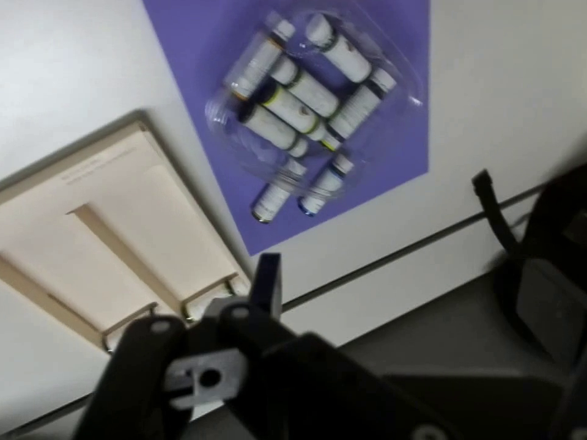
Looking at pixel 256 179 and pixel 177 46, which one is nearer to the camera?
pixel 177 46

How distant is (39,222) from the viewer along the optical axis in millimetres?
399

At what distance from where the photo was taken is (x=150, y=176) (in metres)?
0.434

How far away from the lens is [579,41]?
556 millimetres

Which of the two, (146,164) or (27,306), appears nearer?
(146,164)

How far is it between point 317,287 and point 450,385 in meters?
0.556

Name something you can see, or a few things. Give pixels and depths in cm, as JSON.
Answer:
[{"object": "divided wooden tray", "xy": [110, 161], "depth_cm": 38.8}]

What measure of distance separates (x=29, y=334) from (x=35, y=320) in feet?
0.068

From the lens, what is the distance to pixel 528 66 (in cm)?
54.8

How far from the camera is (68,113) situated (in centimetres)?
37.9

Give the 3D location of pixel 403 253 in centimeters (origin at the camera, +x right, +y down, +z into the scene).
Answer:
(16.9, 5.2, 67.9)

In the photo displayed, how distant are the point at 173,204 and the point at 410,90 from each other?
285 mm

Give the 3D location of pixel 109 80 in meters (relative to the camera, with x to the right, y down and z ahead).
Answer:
(-0.149, -0.114, 0.376)

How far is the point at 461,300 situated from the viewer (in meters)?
0.806

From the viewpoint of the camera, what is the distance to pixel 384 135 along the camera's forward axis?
1.714 ft

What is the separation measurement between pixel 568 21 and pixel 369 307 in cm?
48.1

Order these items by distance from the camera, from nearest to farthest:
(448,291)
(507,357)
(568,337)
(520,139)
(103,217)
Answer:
(568,337)
(103,217)
(520,139)
(507,357)
(448,291)

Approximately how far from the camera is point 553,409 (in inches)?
3.21
